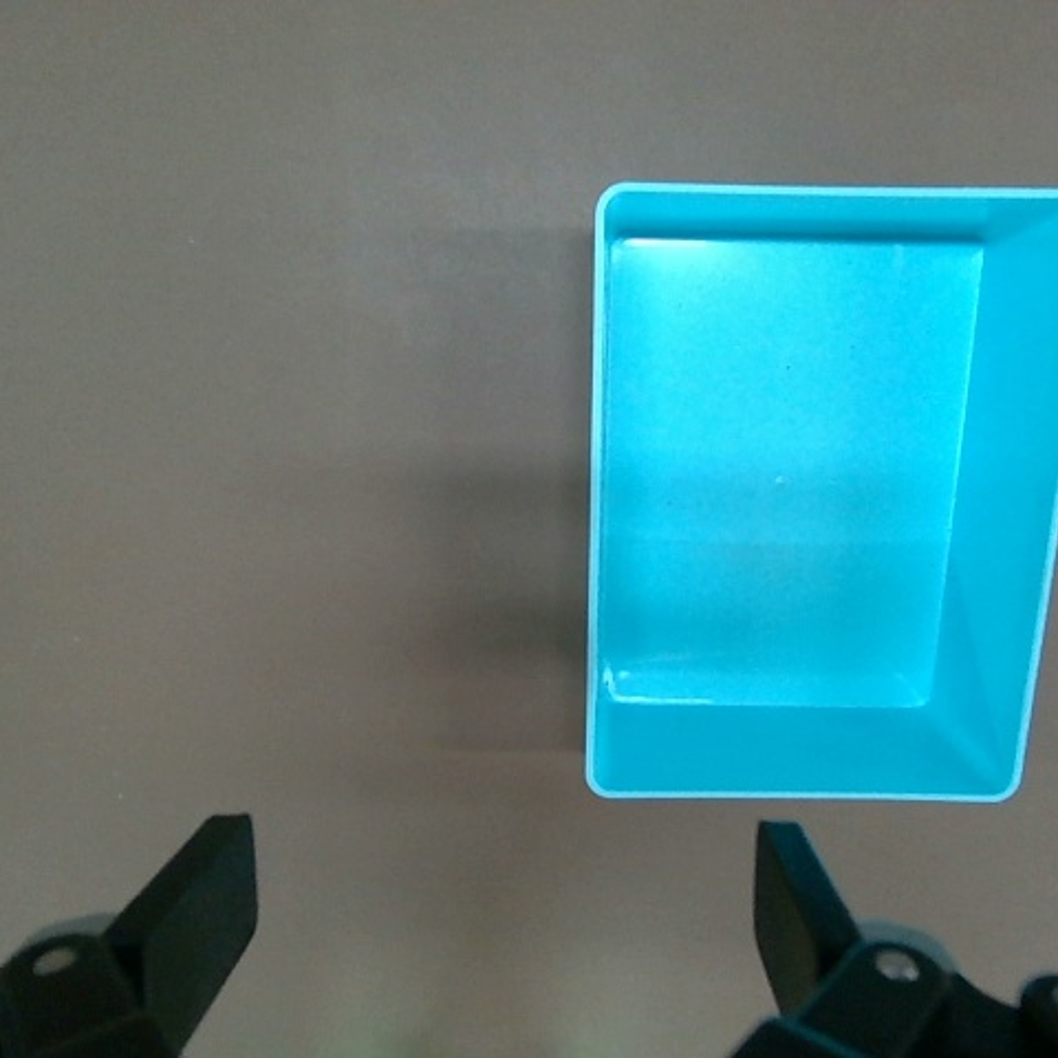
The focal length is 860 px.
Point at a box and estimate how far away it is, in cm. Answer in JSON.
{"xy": [1017, 488], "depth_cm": 46.2}
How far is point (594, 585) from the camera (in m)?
0.45
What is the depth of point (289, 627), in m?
0.56
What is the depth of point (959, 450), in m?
0.52
